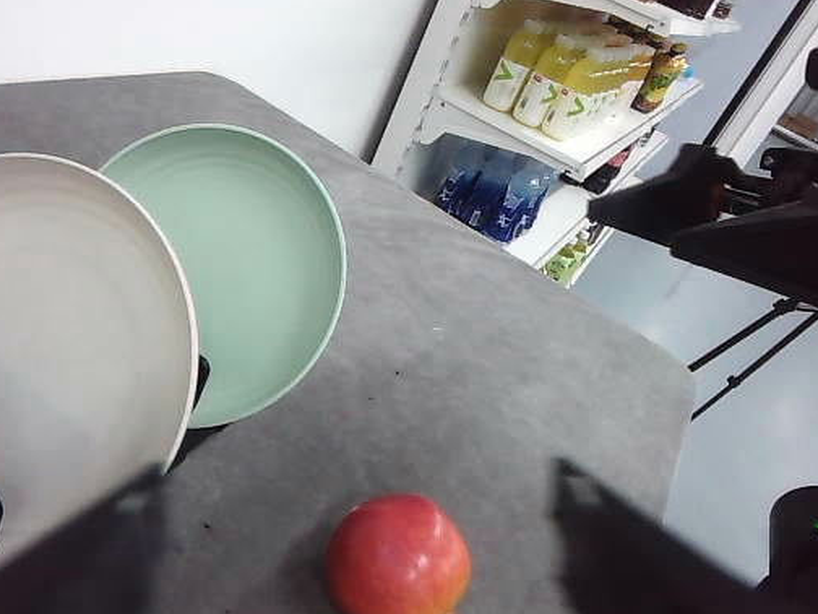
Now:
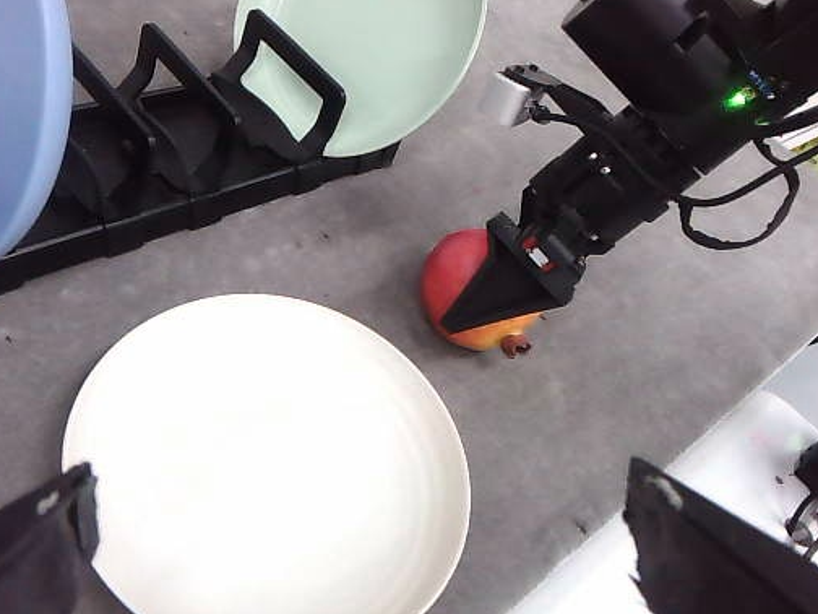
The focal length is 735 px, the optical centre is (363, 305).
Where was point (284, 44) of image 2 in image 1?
hidden
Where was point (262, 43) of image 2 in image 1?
hidden
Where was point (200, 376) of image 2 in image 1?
out of view
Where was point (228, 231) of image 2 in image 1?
hidden
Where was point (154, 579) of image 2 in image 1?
out of view
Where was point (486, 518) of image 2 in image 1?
out of view
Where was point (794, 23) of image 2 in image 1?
moved
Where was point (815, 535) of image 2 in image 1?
out of view
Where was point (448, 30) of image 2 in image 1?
[305, 275]
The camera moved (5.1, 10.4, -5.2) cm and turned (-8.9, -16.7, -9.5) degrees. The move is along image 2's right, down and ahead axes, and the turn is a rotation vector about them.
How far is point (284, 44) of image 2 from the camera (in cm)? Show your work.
Match in image 1: hidden, so can't triangulate
Estimated depth ≈ 52.6 cm
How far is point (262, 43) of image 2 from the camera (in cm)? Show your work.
Match in image 1: hidden, so can't triangulate
Estimated depth ≈ 55.4 cm
